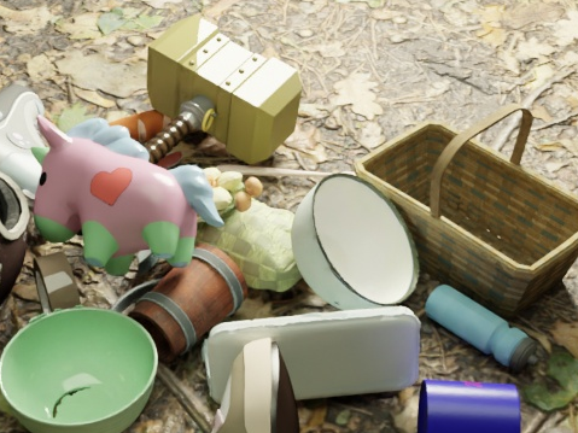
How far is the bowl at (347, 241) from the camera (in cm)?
117.1
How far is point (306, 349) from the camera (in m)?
1.045
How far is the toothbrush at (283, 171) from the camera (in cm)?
137.4
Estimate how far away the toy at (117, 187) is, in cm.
115.3
